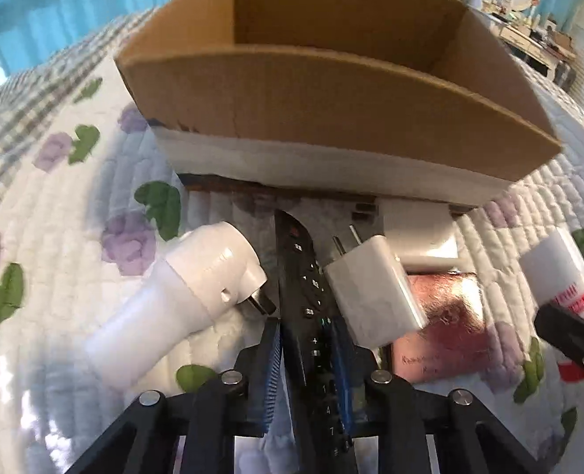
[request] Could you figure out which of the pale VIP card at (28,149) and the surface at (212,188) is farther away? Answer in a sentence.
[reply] I can't answer that: there isn't a pale VIP card in the photo.
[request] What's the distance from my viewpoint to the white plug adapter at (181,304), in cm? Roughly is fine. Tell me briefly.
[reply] Roughly 11 centimeters.
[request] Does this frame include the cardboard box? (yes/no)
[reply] yes
